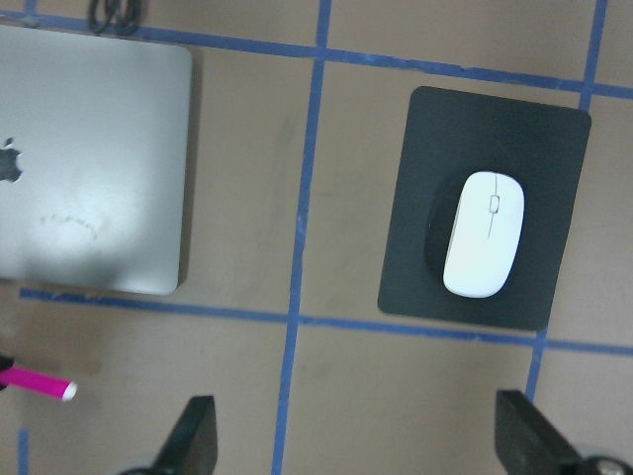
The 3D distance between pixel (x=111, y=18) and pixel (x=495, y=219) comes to 37cm.
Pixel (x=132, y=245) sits 41cm from the camera.
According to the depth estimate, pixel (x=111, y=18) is 38cm from the camera.
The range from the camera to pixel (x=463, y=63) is 40cm.
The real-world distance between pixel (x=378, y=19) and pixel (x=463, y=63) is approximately 8cm.
